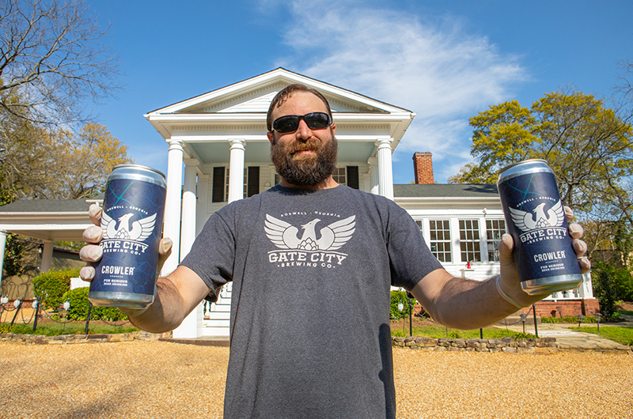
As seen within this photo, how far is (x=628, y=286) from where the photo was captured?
1811 cm

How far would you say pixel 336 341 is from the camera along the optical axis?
1563 mm

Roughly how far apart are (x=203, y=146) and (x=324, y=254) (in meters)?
14.6

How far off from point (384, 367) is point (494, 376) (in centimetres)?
656

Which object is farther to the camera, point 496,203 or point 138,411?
point 496,203

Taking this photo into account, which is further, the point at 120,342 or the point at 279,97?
the point at 120,342

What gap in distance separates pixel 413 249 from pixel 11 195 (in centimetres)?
2954

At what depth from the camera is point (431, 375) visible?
7125 millimetres

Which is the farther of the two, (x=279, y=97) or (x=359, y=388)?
(x=279, y=97)

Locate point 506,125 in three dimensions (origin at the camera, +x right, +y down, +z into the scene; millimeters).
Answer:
(13794, -6108, 27797)

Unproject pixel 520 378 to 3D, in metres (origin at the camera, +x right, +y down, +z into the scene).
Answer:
(3.66, 3.04, 6.89)

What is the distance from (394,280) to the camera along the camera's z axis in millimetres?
1947

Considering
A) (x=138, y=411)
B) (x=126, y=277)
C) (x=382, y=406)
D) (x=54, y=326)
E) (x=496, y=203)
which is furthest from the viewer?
(x=496, y=203)

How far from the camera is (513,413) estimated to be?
528cm

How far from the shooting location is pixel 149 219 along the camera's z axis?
1.39 meters

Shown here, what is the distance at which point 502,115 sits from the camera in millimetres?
28781

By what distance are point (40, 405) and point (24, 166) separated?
22350mm

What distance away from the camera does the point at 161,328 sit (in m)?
1.55

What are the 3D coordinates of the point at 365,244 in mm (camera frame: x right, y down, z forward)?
(228, 162, 1768)

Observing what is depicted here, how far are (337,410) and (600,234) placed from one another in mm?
28062

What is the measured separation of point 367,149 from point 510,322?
8.46 metres

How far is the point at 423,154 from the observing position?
24531 mm

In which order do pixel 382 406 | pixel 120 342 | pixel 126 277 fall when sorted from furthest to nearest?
1. pixel 120 342
2. pixel 382 406
3. pixel 126 277
